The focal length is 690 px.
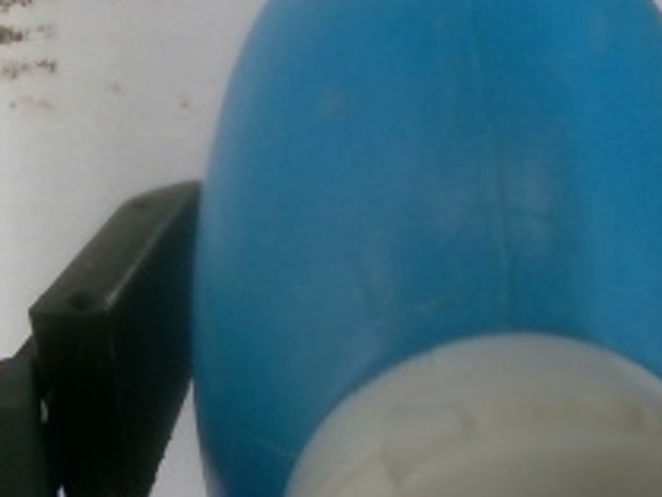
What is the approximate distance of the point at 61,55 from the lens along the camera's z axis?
0.210 meters

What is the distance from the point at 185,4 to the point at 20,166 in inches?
2.94

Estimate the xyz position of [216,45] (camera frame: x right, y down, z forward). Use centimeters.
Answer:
(-3.5, -6.2, 20.7)

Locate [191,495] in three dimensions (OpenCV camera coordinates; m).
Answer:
(-0.049, 0.087, 0.248)

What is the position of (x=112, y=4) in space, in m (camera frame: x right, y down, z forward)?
(-0.066, -0.074, 0.205)

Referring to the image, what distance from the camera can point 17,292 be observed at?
0.757 ft

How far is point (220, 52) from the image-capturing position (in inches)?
8.15

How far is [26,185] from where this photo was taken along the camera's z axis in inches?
8.70

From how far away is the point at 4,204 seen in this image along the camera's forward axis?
0.731ft

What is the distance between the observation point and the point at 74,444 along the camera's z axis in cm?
7.8

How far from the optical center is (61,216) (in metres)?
0.223

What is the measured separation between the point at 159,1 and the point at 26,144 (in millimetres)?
63

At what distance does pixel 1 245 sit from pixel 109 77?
2.65 inches

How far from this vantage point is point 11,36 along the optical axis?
209mm

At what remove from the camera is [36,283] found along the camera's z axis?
0.230 metres

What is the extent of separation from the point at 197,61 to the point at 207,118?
1.8cm
